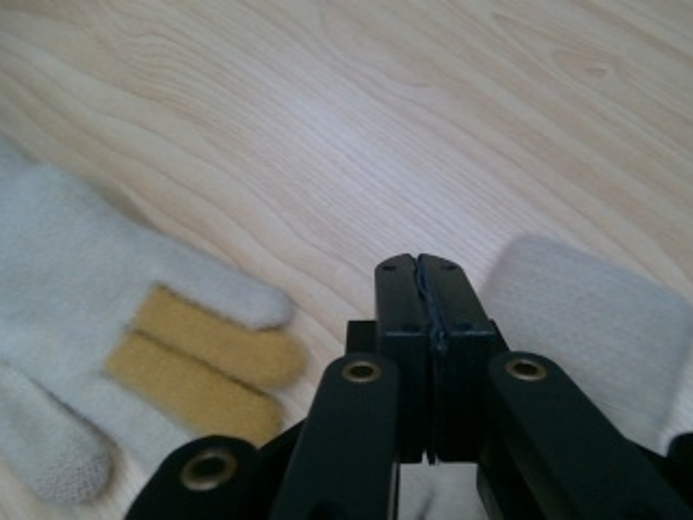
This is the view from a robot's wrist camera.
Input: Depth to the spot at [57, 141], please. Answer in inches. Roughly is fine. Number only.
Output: 9
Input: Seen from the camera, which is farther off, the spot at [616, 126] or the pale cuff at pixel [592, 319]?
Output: spot at [616, 126]
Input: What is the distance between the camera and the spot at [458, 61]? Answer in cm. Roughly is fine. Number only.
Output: 23
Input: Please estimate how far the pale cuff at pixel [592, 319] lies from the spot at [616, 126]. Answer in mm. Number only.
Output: 97
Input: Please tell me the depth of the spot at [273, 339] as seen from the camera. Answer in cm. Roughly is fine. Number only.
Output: 18
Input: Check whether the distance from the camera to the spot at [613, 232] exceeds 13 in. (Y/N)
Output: N
